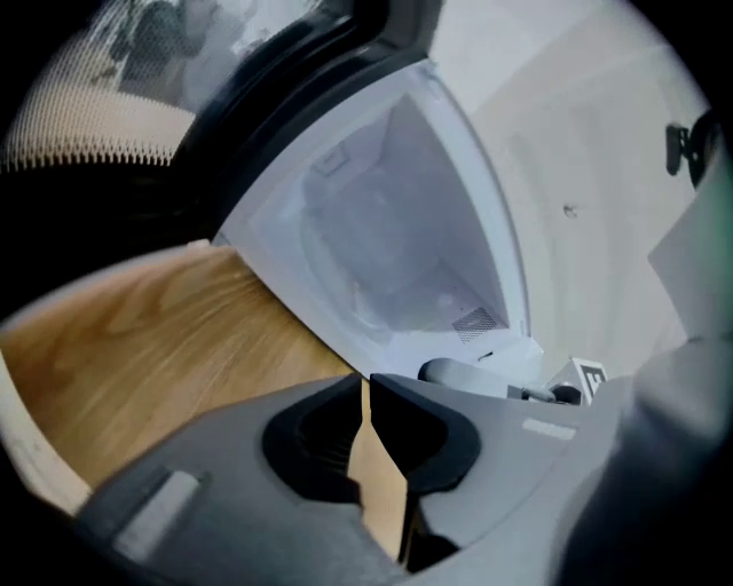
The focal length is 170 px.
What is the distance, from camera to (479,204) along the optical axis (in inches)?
5.13

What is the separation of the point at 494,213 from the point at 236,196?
0.22 m

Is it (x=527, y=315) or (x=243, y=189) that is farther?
(x=527, y=315)

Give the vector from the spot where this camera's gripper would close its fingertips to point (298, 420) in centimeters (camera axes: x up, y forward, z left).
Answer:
(0.3, -5.4, 3.5)

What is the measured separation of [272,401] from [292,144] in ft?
0.54

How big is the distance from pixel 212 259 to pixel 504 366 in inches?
15.29

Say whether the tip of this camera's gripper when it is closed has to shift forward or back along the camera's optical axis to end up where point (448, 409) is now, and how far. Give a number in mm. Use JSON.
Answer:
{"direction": "back", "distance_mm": 51}

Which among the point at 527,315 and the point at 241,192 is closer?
the point at 241,192

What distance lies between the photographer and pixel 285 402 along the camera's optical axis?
0.07 meters

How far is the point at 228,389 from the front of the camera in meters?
0.10

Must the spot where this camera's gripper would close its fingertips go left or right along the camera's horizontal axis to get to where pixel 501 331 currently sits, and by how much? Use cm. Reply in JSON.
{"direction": "right", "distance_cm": 17.9}

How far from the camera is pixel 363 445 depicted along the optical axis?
15.9cm

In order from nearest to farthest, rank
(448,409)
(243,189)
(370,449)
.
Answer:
1. (448,409)
2. (243,189)
3. (370,449)

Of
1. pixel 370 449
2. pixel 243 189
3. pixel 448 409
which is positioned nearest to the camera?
pixel 448 409

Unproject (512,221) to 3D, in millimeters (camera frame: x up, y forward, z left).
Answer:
(69, 133, -143)

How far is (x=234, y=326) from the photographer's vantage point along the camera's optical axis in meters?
0.12

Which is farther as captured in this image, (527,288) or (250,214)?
(527,288)

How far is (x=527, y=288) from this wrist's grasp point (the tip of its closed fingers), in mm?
207

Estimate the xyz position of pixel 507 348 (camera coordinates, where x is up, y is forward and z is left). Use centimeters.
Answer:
(-8.5, 20.8, -20.9)

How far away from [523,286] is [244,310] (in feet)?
1.01

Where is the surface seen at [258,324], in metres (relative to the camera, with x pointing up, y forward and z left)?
(-0.032, 0.148, 0.104)

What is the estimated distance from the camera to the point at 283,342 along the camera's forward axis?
0.532 feet

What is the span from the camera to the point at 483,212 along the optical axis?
134mm

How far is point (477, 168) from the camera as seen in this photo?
11.3 centimetres

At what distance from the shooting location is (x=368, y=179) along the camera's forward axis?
0.33m

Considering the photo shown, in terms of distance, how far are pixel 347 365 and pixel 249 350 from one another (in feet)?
0.43

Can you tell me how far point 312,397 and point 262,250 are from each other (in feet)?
0.42
